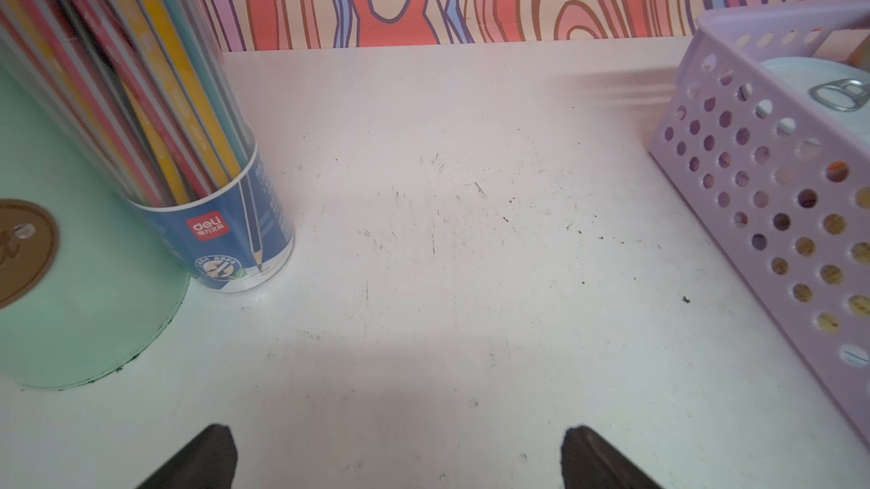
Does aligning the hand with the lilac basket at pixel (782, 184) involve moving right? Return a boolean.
True
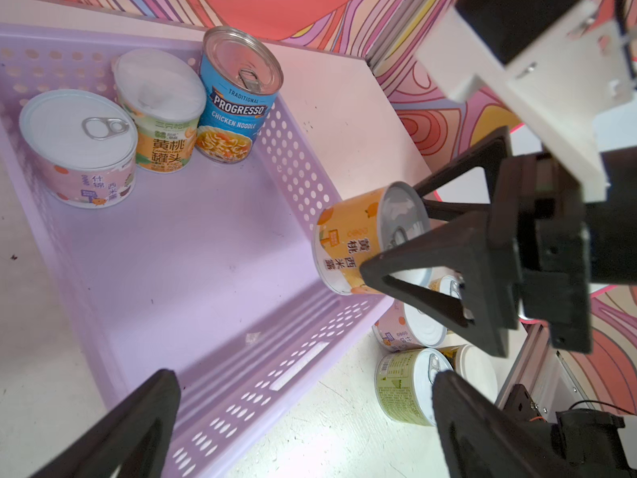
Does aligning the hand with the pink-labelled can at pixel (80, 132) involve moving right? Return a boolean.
False
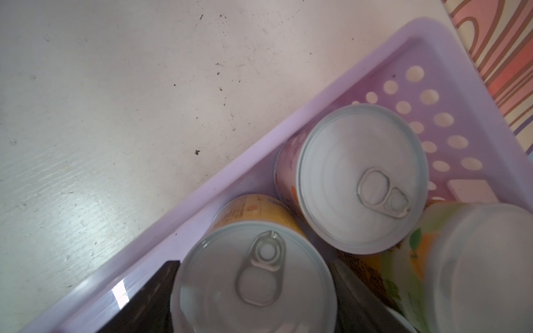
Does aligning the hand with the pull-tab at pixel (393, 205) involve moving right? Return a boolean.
True
